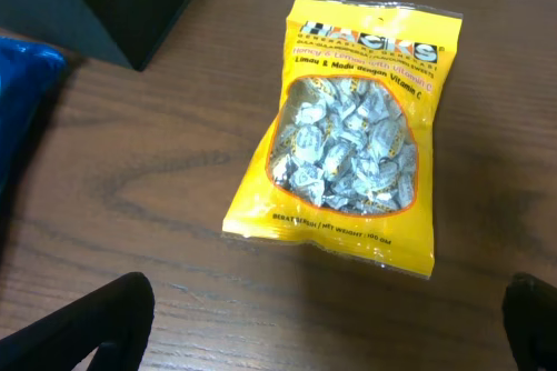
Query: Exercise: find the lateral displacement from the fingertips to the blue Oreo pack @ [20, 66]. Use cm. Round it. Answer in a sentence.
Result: The off-center distance of the blue Oreo pack @ [20, 66] from the gripper centerline is 18 centimeters left.
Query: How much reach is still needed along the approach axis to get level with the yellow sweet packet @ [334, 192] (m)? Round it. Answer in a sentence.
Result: The approach depth from the fingertips to the yellow sweet packet @ [334, 192] is about 0.09 meters.
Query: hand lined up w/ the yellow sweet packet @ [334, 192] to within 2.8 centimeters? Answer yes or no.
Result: yes
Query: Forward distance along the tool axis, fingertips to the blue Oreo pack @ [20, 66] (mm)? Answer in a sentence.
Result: The approach-axis offset between the TCP and the blue Oreo pack @ [20, 66] is 138 millimeters.
